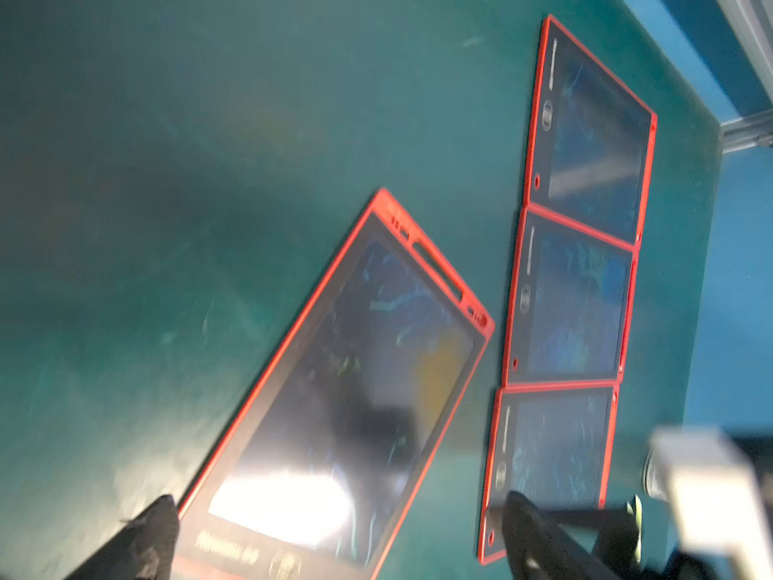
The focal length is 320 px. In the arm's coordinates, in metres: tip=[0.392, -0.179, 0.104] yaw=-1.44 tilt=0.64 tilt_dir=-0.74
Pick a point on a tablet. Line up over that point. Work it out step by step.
Tablet: pixel (295, 504)
Going straight down, the gripper lands at: (257, 399)
Offset right in the image ≈ 0.022 m
Offset up in the image ≈ -0.062 m
Image right, in the arm's axes = (cos(yaw), sin(yaw)) = (cos(-1.44), sin(-1.44)) = (0.130, -0.991)
Image up, in the arm's axes = (-sin(yaw), cos(yaw)) = (0.991, 0.130)
Move = offset right × image right + offset up × image up = 0.022 × (0.130, -0.991) + (-0.062) × (0.991, 0.130) = (-0.059, -0.030) m
Goal = tip + move = (0.392, -0.179) + (-0.059, -0.030) = (0.333, -0.209) m
Distance to move = √((-0.059)² + (-0.030)²) = 0.066 m
Lined up before moving (within 0.02 m)? 0.066 ≥ 0.02, so no
